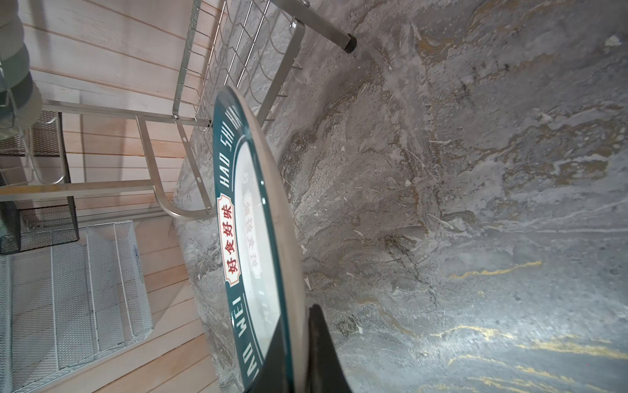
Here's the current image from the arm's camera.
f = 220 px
From this vantage point, how far off is pixel 263,57?
=> Pixel 263,57 appears at a camera distance of 37.1cm.
From the camera, how far is pixel 553,127?
=> From the lens, pixel 553,127 is about 15.5cm away.
Quick check: how far is pixel 114,132 from pixel 164,242?
=> Measured in 3D, the distance from pixel 114,132 to pixel 164,242 is 45.5cm.
Tell me how far into the scene pixel 255,332 sits, measured from the camera.
=> The photo places pixel 255,332 at a depth of 16.9cm.
